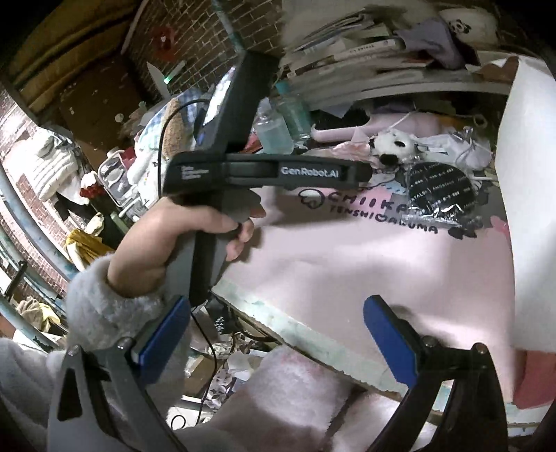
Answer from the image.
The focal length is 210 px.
What distance separates point (172, 225) from the mat at (348, 264), in m?
The mat at (348, 264) lies at a distance from point (172, 225) of about 0.131 m.
What distance separates point (116, 222) from point (236, 377), in m?
Point (236, 377) lies at a distance from point (116, 222) of about 1.407 m.
What distance separates point (430, 143) from point (460, 253), in m?
Point (460, 253) lies at a distance from point (430, 143) of about 0.174 m.
What distance separates point (301, 82) from point (443, 135), in m?
Point (443, 135) lies at a distance from point (301, 82) of about 0.261 m.
Estimate the distance between the camera and the mat at (348, 264). Measure in m.
Seen from the camera, the mat at (348, 264) lies at a depth of 0.155 m.
What distance separates point (460, 253) from the camera, in m?
Point (460, 253) sits 0.115 m from the camera.
